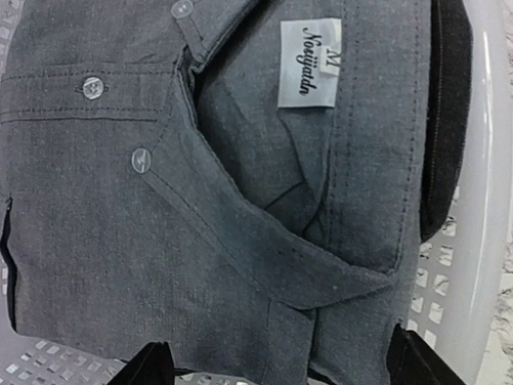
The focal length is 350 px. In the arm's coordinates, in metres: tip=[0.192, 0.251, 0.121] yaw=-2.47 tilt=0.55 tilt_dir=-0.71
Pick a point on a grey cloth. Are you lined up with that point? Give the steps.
Grey cloth: at (260, 251)
Spot straight below the gripper: (283, 321)
Gap right in the picture: about -0.006 m
Gap up in the picture: about 0.031 m
Picture right, in the arm's axes = (cos(yaw), sin(yaw)) = (cos(-2.47), sin(-2.47)) = (-0.783, -0.622)
Picture up, in the arm's axes = (-sin(yaw), cos(yaw)) = (0.622, -0.783)
Move = gap right * picture right + gap up * picture up = -0.006 * (-0.783, -0.622) + 0.031 * (0.622, -0.783) = (0.024, -0.021) m
New position = tip + move = (0.192, 0.251) + (0.024, -0.021) = (0.216, 0.230) m
Distance to move = sqrt(0.024^2 + (-0.021)^2) = 0.032 m
Lined up (within 0.02 m)? 0.032 >= 0.02, so no
